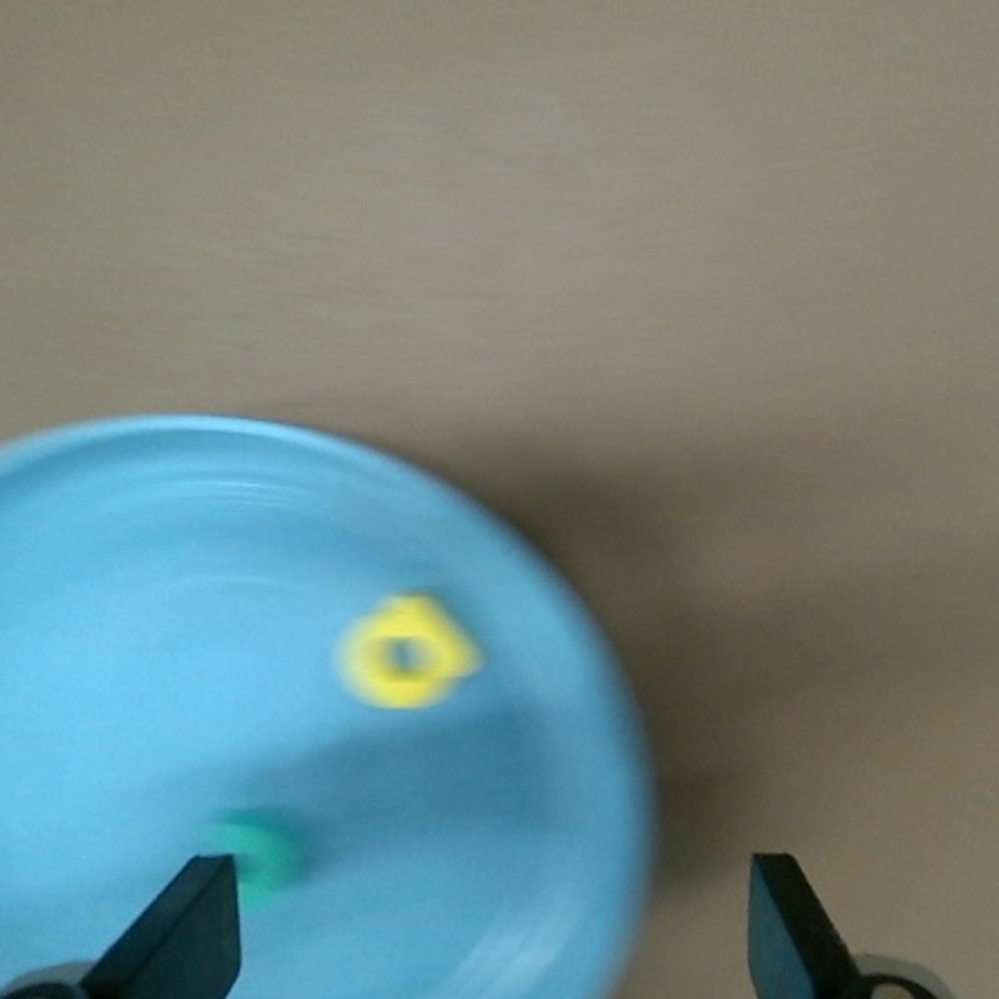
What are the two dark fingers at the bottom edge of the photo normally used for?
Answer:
Gripping and picking up objects
remaining end effector advance to the blue plate at column 54, row 670?
Answer:
about 4.7 cm
Say the move that gets the fingers lined up with the blue plate at column 54, row 670.
Answer:
11.0 cm left, 2.8 cm up
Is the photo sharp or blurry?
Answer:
Blurry, as if from motion
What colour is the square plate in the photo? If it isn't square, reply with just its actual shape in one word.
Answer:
Round
